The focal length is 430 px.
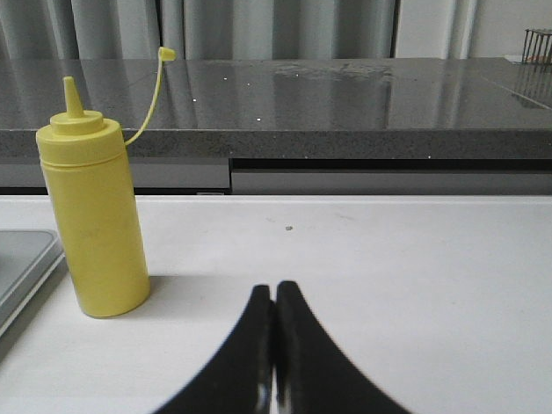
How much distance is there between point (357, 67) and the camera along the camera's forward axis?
3.176 ft

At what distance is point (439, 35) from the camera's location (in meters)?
1.062

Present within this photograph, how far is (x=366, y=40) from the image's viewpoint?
3.633 ft

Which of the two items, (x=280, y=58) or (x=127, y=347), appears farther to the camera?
(x=280, y=58)

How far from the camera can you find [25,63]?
103.7 cm

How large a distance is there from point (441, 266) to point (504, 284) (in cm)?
5.7

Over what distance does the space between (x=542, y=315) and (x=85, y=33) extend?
3.779 feet

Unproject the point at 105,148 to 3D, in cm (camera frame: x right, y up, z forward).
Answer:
(-12.7, 4.4, 32.1)

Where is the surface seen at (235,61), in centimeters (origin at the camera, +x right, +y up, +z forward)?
(-10.1, 35.8, 106.4)

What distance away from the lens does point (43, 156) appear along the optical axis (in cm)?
31.8

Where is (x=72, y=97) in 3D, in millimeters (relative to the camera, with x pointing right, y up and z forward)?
(-150, 81, 319)

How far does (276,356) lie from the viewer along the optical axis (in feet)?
0.303

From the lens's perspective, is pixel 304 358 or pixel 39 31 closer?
pixel 304 358

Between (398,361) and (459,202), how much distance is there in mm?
305

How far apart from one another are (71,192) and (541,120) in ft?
1.870

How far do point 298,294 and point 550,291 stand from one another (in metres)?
0.399

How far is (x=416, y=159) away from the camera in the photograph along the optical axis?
604 mm

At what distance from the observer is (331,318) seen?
0.381m

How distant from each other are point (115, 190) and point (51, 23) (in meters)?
1.005

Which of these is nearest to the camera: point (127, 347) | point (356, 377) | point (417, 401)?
point (356, 377)

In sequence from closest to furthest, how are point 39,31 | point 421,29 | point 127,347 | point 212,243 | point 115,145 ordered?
point 115,145 < point 127,347 < point 212,243 < point 421,29 < point 39,31

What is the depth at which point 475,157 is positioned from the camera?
558 mm

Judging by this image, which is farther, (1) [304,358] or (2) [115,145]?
(2) [115,145]
